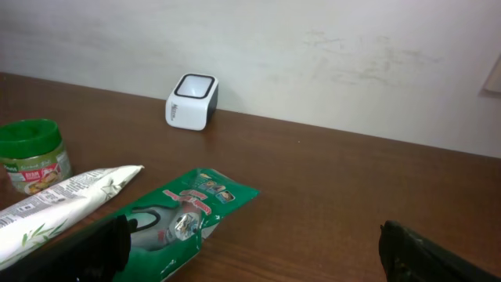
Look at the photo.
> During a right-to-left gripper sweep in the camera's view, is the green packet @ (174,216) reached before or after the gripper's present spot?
after
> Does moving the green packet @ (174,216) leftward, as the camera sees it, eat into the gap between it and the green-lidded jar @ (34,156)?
yes
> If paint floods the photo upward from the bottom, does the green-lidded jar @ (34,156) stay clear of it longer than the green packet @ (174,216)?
yes
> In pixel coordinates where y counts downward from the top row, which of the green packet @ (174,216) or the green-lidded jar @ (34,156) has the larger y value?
the green packet
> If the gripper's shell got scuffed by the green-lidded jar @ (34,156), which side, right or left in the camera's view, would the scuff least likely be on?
right
